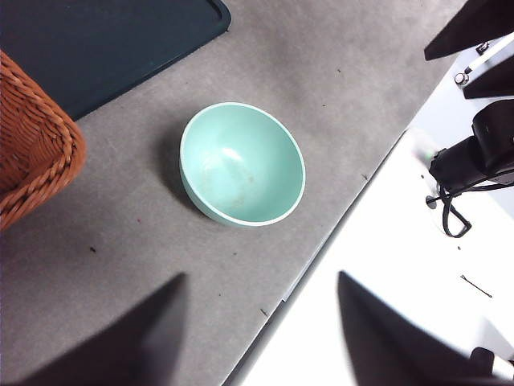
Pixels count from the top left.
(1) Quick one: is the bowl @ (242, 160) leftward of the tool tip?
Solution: yes
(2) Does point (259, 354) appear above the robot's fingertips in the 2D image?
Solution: no
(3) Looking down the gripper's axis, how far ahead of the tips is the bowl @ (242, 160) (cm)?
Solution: 25.8 centimetres
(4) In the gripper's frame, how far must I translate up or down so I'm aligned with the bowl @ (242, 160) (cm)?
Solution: down by 2.8 centimetres
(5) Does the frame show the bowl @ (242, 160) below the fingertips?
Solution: no
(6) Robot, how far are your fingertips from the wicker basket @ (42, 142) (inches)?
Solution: 8.9 inches
